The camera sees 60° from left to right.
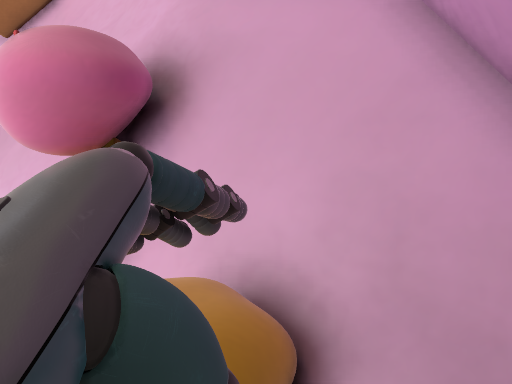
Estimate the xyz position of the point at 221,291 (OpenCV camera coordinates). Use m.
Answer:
(-0.023, 0.068, 0.298)

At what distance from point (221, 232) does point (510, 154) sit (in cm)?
23.1

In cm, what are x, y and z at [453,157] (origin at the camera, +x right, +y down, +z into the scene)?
(13.8, -2.4, 30.7)

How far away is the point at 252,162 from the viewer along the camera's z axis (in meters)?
0.408

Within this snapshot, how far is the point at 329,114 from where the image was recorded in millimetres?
384

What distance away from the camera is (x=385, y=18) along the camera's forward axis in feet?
1.305

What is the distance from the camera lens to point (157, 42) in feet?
1.968

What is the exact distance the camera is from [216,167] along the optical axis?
0.431 metres

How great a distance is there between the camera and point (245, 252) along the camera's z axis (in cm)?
36.8

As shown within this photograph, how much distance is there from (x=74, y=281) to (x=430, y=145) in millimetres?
289

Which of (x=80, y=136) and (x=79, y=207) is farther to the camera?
(x=80, y=136)

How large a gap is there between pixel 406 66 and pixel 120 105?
0.940ft

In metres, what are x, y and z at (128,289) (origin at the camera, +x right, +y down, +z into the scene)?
(-0.028, 0.021, 0.095)

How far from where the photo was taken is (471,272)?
27.0 centimetres

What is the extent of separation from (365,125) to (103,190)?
0.933 ft

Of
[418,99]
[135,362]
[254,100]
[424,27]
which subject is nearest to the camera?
[135,362]

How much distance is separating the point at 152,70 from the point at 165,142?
0.449ft

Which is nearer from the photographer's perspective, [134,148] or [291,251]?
[134,148]

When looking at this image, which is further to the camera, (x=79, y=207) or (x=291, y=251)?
(x=291, y=251)

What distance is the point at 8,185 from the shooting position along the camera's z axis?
65.2 cm

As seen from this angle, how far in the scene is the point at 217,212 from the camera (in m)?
0.194

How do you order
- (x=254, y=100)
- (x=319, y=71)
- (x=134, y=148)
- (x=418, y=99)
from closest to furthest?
(x=134, y=148), (x=418, y=99), (x=319, y=71), (x=254, y=100)
